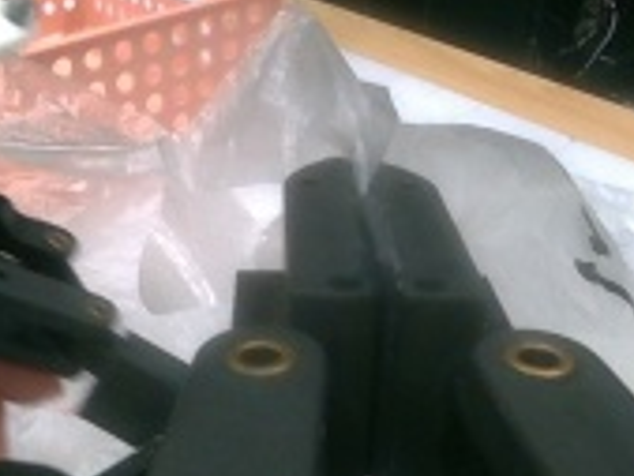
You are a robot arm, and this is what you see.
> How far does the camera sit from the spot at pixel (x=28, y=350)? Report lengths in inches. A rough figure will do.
7 inches
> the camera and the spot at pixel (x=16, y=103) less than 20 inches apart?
Yes
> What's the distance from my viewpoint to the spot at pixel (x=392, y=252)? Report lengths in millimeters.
88 millimeters
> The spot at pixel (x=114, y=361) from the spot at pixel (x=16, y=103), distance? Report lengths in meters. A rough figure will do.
0.19 meters
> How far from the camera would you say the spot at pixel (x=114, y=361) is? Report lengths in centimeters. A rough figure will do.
18 centimeters
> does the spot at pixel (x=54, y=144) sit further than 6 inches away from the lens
Yes
